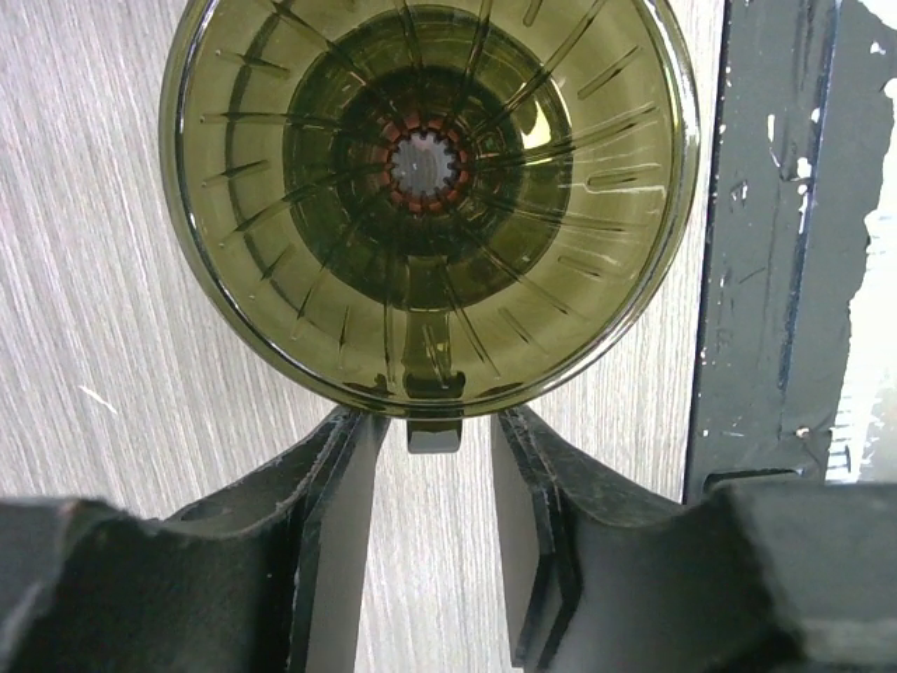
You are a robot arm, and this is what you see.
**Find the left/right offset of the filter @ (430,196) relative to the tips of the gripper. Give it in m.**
Left by 0.002 metres

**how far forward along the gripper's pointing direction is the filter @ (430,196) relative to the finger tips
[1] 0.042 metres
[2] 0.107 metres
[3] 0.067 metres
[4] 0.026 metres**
[3]

